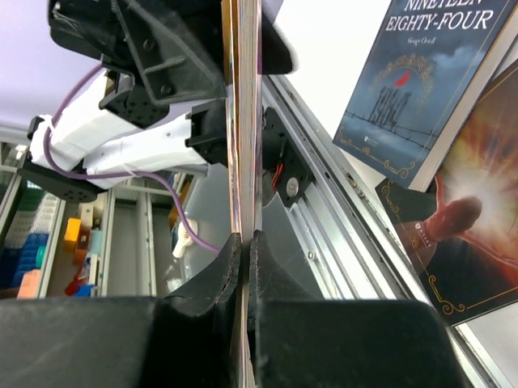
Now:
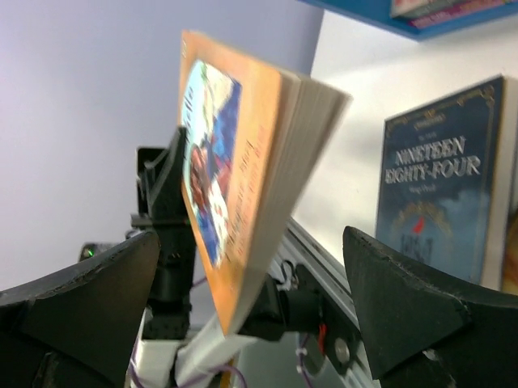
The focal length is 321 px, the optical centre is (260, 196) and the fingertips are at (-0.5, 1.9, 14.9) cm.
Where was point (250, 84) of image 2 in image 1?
out of view
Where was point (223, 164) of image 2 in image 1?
out of view
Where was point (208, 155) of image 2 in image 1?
out of view
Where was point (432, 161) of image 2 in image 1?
[443, 10]
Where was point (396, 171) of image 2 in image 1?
[401, 19]
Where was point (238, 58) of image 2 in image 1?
out of view
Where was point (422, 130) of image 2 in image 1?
out of view
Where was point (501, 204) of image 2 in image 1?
[490, 65]
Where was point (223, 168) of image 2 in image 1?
out of view
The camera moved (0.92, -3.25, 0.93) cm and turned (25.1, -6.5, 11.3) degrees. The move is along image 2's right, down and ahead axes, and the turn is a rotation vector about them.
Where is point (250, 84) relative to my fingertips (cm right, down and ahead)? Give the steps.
In image 1: out of view, so can't triangulate
Depth ≈ 13.0 cm
Right of the camera = (x − centre x) × depth / focal length = (250 − 260) × 13.0 / 321 = -0.4 cm
Down from the camera = (y − centre y) × depth / focal length = (84 − 196) × 13.0 / 321 = -4.5 cm
Offset = (right, down, depth) − fingertips = (-0.4, -4.5, 13.0) − (-0.5, 1.9, 14.9) = (0.1, -6.4, -1.9) cm
Would the fingertips close on that exact spot? no
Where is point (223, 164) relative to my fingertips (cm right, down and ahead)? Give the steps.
In image 1: out of view, so can't triangulate
Depth ≈ 16.6 cm
Right of the camera = (x − centre x) × depth / focal length = (223 − 260) × 16.6 / 321 = -1.9 cm
Down from the camera = (y − centre y) × depth / focal length = (164 − 196) × 16.6 / 321 = -1.7 cm
Offset = (right, down, depth) − fingertips = (-1.9, -1.7, 16.6) − (-0.5, 1.9, 14.9) = (-1.4, -3.6, 1.7) cm
Would the fingertips close on that exact spot? no
